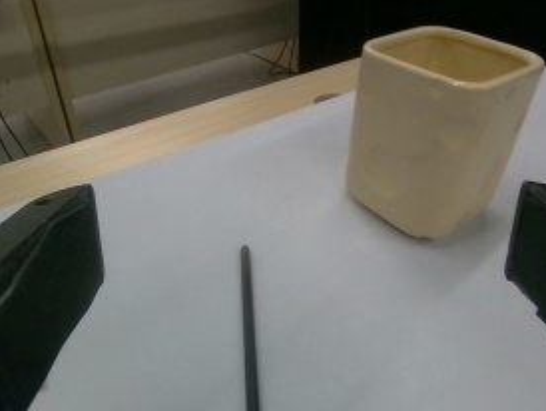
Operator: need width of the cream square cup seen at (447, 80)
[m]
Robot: Around 0.096 metres, I'd say.
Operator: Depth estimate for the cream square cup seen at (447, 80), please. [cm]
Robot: The depth is 21.3 centimetres.
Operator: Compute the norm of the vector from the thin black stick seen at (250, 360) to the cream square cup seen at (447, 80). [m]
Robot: Close to 0.166 metres.
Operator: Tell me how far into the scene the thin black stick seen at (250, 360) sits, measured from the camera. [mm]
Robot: 205 millimetres.
